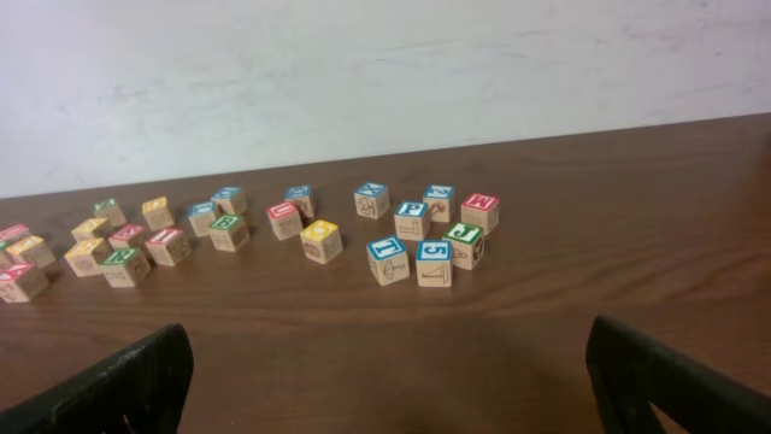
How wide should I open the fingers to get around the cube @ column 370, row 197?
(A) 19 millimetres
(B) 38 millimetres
(B)
